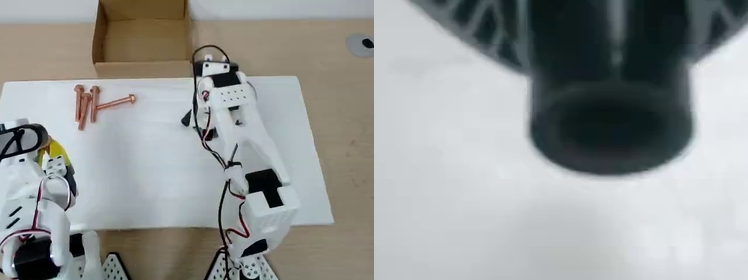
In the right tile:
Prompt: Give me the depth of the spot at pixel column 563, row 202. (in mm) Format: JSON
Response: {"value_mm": 182}

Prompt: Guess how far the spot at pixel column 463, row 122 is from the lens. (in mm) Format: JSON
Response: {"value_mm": 168}

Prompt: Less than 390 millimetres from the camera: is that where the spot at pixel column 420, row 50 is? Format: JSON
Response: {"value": true}

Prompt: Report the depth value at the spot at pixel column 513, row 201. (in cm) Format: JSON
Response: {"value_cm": 18.3}

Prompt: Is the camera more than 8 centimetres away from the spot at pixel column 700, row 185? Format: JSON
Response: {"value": true}

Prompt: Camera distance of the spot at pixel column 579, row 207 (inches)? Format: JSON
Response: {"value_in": 7.2}

